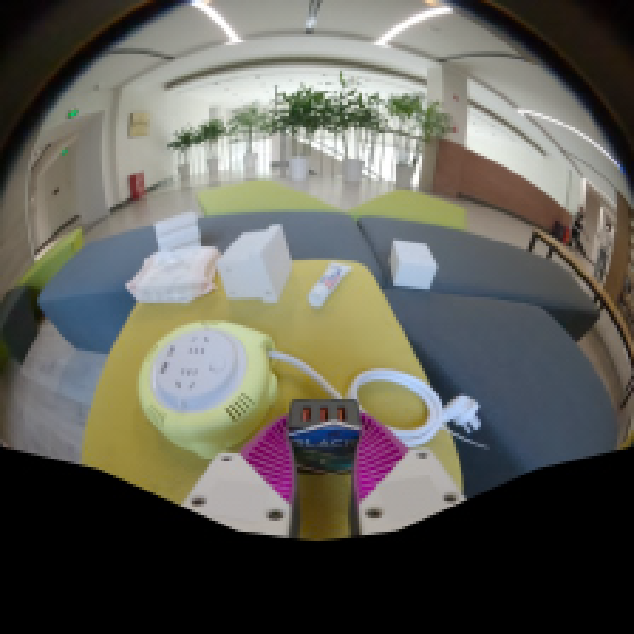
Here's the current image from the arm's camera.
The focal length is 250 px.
Input: Please tell me the depth of the spot at 256,128 as seen from the camera. Reply in plain English.
Output: Somewhere near 4.25 meters.
Input: What's the depth to the spot at 372,157? Reply in plain English.
Output: About 3.97 meters from the camera.
Input: Tell me the distance from the camera to the spot at 191,185. Reply in plain English.
Output: I'd say 3.92 meters.
Input: Depth of the spot at 349,148 minus depth of the spot at 199,451? Reply in plain English.
Output: Around 3.64 meters deeper.
Input: how far between the spot at 315,123 and the spot at 349,148
Reply in plain English.
Output: approx 1.11 meters
Input: From the camera, how far is the spot at 315,123? Reply in plain English.
Output: About 2.91 meters.
Input: What distance is the spot at 318,355 from the camera at? Reply in plain English.
Output: About 0.28 meters.
